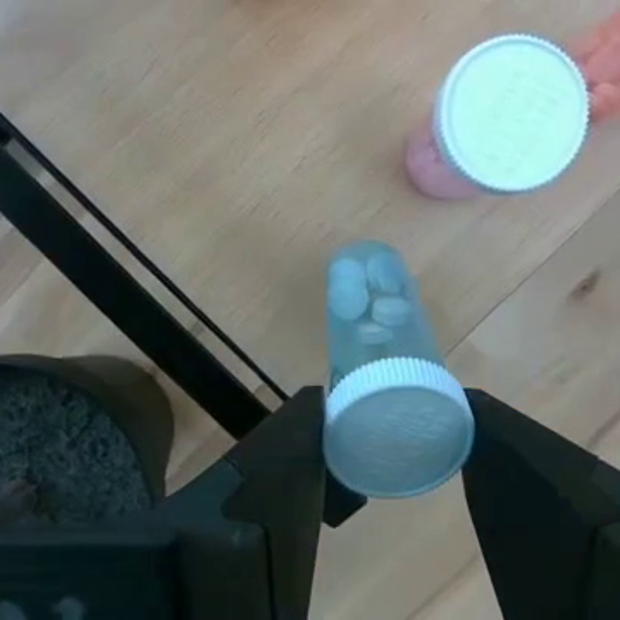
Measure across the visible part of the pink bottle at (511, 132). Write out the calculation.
Actual size ≈ 2.6 cm
Edges: (440, 90), (569, 166)
Size in pixels = √((569 − 440)² + (166 − 90)²) = 150 px
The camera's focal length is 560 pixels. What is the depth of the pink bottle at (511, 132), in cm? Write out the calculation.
Depth = focal length × actual size ÷ size in pixels = 560 × 2.6 ÷ 150 = 9.7 cm
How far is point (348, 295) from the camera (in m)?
0.125
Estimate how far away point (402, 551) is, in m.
0.331
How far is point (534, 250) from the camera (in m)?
0.160
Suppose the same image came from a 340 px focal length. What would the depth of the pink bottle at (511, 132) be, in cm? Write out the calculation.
Depth = focal length × actual size ÷ size in pixels = 340 × 2.6 ÷ 150 = 5.9 cm
